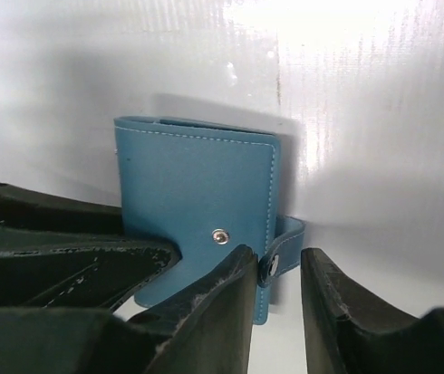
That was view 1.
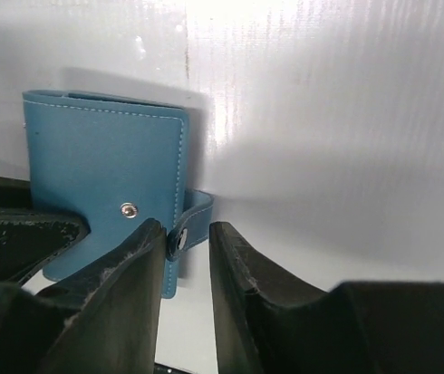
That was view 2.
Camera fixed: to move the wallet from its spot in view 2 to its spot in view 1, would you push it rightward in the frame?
yes
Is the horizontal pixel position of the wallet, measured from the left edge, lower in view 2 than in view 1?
yes
